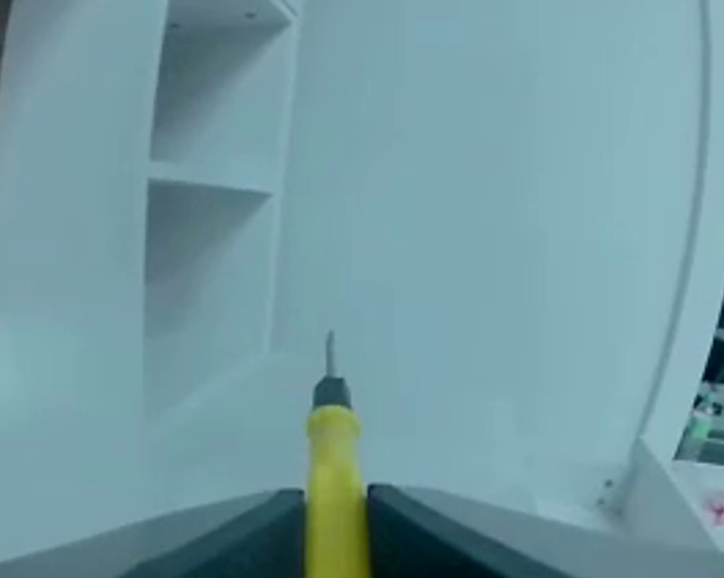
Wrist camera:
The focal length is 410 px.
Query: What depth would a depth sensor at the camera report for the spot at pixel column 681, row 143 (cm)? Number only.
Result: 68.9
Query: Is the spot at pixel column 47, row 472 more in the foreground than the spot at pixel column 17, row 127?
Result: yes
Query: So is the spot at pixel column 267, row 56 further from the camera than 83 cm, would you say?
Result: no
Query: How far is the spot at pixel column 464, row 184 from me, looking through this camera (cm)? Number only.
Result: 79.5
